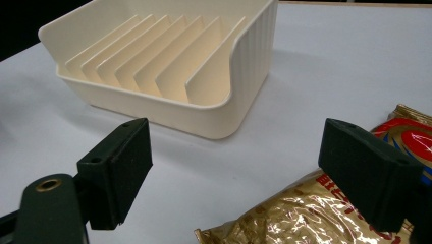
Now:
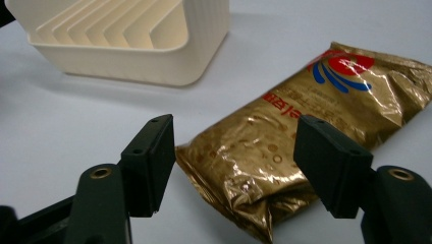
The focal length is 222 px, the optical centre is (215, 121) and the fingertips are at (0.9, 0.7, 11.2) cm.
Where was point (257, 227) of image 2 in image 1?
out of view
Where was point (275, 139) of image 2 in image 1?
out of view
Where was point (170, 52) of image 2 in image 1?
[207, 109]
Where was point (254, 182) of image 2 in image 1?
out of view
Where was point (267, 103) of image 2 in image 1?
[325, 190]
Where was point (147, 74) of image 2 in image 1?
[177, 123]
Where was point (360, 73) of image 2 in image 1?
out of view
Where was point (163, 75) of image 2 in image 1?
[195, 127]
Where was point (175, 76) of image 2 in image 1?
[209, 131]
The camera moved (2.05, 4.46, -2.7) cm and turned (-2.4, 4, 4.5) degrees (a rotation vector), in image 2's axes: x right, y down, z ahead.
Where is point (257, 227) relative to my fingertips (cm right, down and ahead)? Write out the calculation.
Match in image 1: out of view, so can't triangulate
Depth by eye ≈ 11.6 cm
Right of the camera = (x − centre x) × depth / focal length = (257 − 215) × 11.6 / 222 = 2.2 cm
Down from the camera = (y − centre y) × depth / focal length = (227 − 121) × 11.6 / 222 = 5.5 cm
From the fingertips = (right, down, depth) − fingertips = (2.2, 5.5, 11.6) − (0.9, 0.7, 11.2) = (1.3, 4.8, 0.4) cm
Between the fingers? no
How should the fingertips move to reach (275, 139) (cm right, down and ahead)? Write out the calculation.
Match in image 1: out of view, so can't triangulate
Depth by eye ≈ 14.3 cm
Right of the camera = (x − centre x) × depth / focal length = (275 − 215) × 14.3 / 222 = 3.9 cm
Down from the camera = (y − centre y) × depth / focal length = (139 − 121) × 14.3 / 222 = 1.2 cm
From the fingertips = (right, down, depth) − fingertips = (3.9, 1.2, 14.3) − (0.9, 0.7, 11.2) = (3.0, 0.5, 3.1) cm
Between the fingers? no
